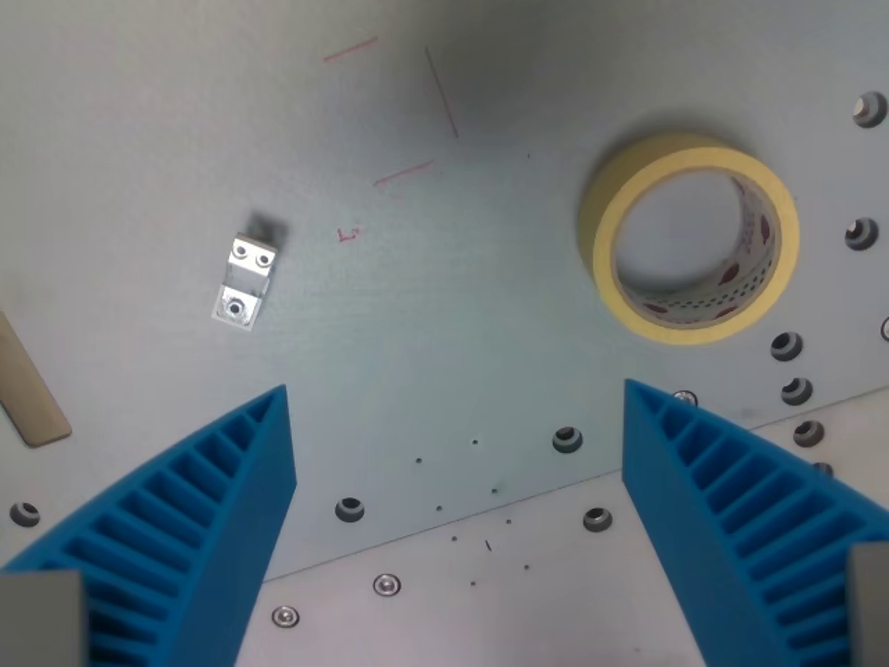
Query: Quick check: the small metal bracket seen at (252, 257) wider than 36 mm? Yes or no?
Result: no
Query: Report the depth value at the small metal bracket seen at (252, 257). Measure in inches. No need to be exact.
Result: It's about 17 in away.
